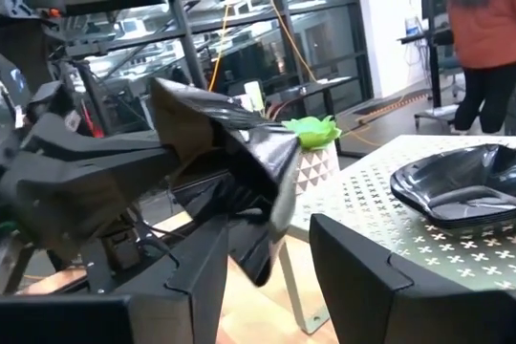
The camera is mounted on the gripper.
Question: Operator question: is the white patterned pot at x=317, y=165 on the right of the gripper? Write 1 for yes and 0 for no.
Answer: 1

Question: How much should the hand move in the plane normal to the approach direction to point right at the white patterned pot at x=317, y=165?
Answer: 9.8 centimetres right, 9.3 centimetres down

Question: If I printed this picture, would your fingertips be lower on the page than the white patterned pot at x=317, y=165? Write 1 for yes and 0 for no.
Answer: 1

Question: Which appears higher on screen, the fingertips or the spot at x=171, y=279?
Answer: the fingertips

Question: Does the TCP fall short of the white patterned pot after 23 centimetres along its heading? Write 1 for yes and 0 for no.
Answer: 1

